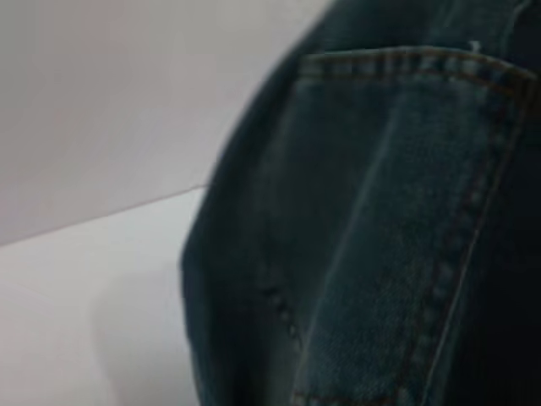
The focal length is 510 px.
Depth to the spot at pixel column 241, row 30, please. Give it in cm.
47.5 cm.

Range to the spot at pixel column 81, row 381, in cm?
28.7 cm.

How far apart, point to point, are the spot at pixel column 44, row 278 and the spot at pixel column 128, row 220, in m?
0.113 m.

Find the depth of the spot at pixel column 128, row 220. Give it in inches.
18.0 in.

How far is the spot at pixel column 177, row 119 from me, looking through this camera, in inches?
18.2 in.

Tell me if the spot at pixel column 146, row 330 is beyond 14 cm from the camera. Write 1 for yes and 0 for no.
1

